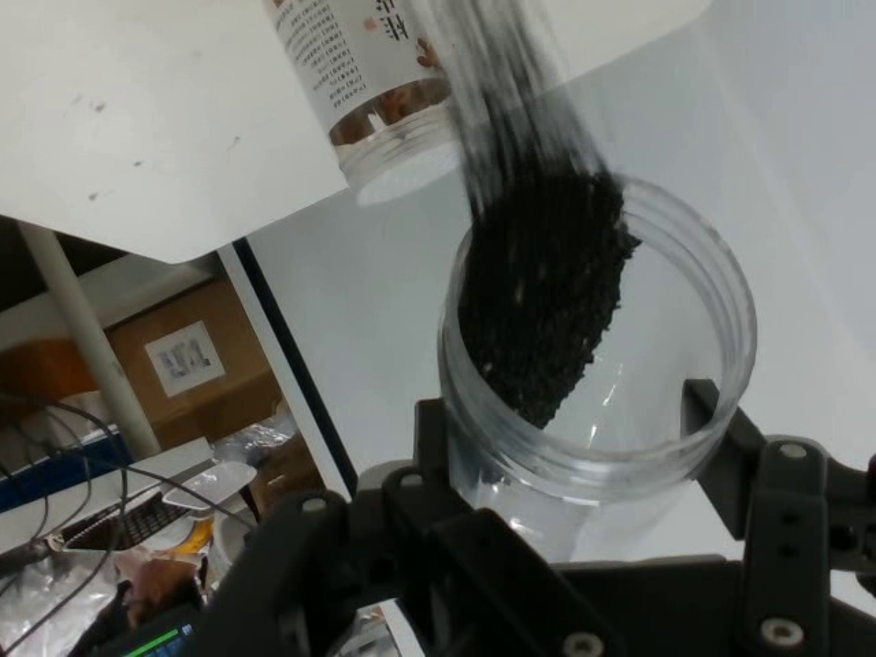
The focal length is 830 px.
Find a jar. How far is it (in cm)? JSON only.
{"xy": [363, 58], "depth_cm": 35.8}
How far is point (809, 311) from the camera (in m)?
1.02
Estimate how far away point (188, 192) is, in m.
0.64
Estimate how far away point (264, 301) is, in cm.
97.4
